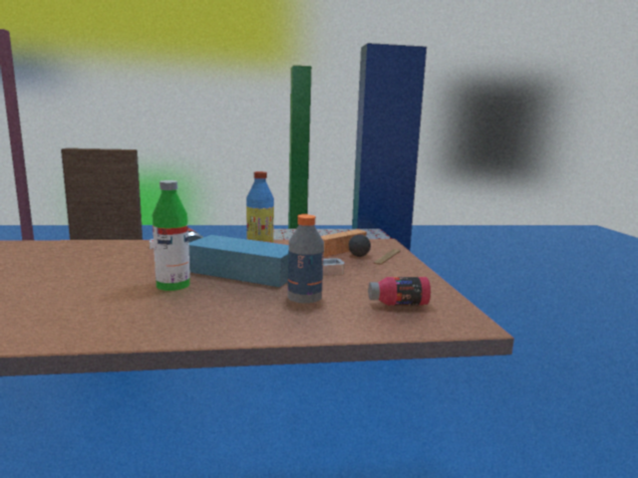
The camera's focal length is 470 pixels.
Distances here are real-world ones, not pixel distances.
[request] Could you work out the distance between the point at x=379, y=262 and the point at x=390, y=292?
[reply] 262 millimetres.
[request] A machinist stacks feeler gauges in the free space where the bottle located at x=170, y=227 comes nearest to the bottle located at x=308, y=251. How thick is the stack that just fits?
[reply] 186 millimetres.
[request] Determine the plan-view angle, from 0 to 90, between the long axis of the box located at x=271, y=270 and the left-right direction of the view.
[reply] 21 deg.
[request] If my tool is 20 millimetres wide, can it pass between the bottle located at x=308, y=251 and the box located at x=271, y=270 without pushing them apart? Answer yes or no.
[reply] Yes.
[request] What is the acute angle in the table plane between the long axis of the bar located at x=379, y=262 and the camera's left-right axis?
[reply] 62 deg.
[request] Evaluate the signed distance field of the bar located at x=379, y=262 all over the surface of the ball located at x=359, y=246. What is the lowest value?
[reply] 28 millimetres.
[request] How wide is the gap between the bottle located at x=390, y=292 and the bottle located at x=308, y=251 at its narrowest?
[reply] 80 millimetres.
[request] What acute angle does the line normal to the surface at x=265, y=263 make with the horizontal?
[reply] 0 deg.
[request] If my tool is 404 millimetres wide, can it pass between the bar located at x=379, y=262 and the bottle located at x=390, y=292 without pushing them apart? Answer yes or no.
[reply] No.
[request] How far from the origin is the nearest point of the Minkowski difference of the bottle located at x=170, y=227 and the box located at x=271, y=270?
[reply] 44 millimetres.
